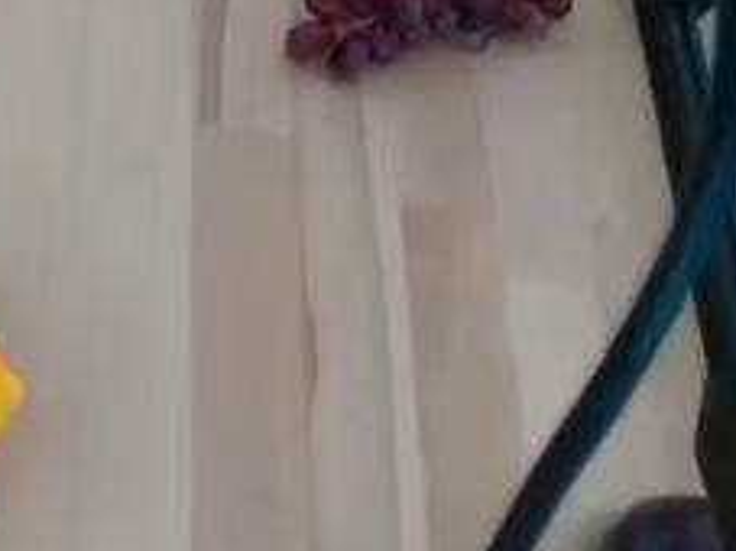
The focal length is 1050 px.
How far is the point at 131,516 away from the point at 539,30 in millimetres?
320

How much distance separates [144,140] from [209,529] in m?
0.160

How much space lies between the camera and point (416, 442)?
0.427 meters

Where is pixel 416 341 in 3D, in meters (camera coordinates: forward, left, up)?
(0.445, -0.018, -0.028)

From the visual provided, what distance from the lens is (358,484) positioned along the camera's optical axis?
16.06 inches

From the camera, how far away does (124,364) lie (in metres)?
0.386

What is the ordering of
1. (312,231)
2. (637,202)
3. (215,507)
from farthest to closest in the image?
(637,202)
(312,231)
(215,507)

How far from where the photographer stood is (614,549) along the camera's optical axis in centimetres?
43.2

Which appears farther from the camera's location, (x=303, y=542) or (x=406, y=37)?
(x=406, y=37)

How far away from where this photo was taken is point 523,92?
20.59 inches

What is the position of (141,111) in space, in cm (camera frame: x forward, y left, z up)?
(43.1, 9.6, 6.9)

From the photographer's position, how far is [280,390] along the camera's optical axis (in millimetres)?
409

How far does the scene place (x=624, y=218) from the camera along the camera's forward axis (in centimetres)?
52.0

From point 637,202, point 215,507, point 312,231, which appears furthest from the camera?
point 637,202

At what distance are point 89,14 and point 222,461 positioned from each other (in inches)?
7.85

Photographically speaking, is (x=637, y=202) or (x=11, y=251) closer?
(x=11, y=251)

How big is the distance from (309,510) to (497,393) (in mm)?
102

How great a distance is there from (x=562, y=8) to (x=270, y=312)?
0.740 ft

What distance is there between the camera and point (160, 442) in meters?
0.380

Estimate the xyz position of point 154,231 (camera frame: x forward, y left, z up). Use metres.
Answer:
(0.412, 0.086, 0.017)

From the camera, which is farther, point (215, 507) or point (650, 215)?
point (650, 215)

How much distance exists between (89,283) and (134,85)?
9.4 cm

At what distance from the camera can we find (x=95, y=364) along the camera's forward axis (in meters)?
0.381
